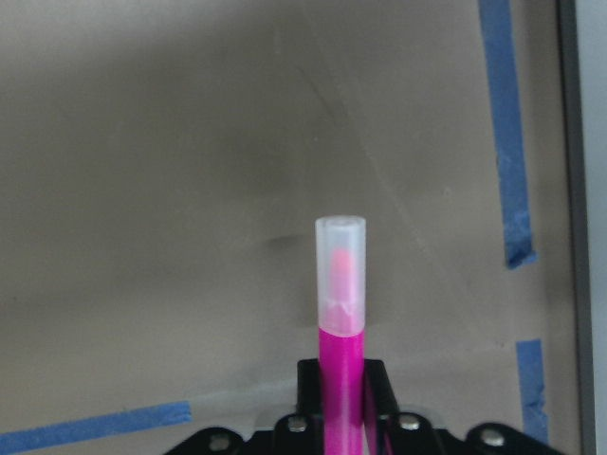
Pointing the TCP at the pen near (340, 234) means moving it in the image up.
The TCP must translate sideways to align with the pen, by 0.002 m left.
